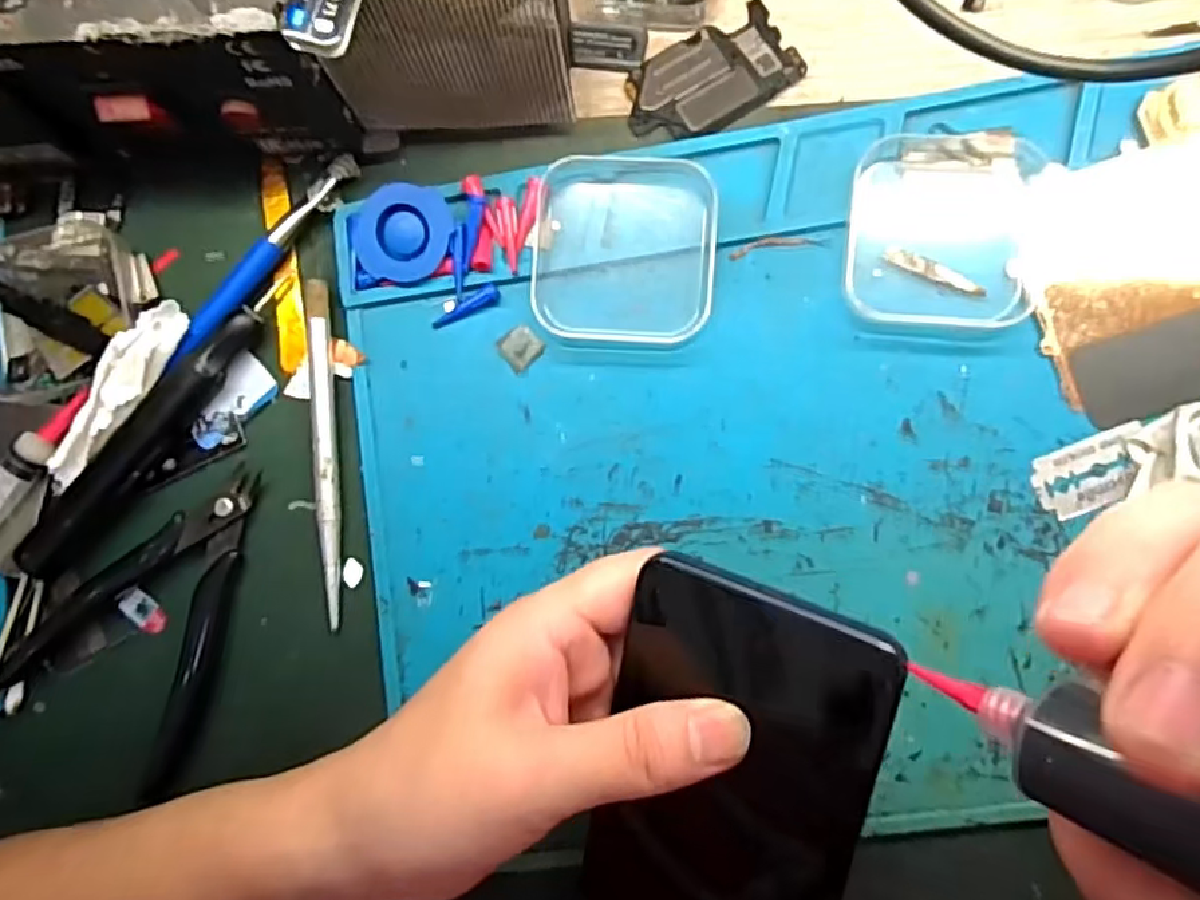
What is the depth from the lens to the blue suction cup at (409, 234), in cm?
30.2
